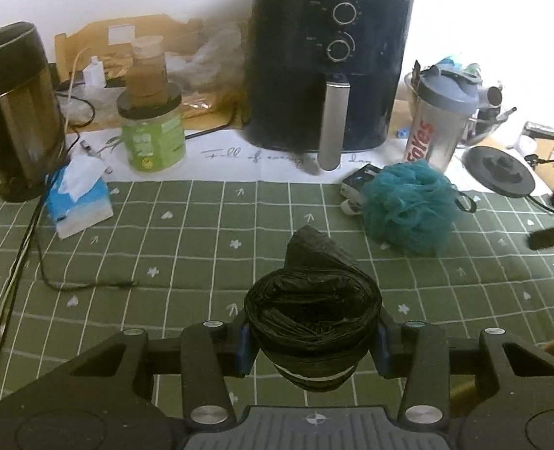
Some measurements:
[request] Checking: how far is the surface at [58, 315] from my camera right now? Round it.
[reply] About 34 cm.
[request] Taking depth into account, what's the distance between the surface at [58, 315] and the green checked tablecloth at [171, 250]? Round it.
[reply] About 16 cm.
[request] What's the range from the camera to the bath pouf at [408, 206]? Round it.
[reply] About 37 cm.
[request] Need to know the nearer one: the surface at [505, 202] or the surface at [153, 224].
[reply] The surface at [153, 224].
